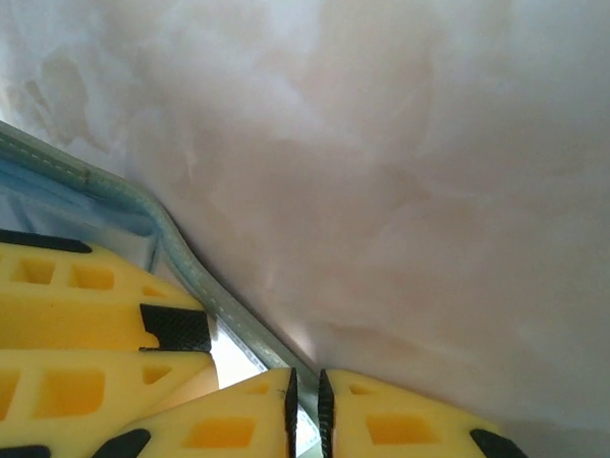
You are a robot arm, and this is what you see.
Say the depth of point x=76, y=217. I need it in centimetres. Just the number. 12
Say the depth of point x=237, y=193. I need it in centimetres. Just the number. 9
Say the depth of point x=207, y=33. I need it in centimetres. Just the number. 8
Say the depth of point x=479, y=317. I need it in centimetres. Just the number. 6
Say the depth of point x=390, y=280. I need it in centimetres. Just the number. 7
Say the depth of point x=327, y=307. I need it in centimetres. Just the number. 8
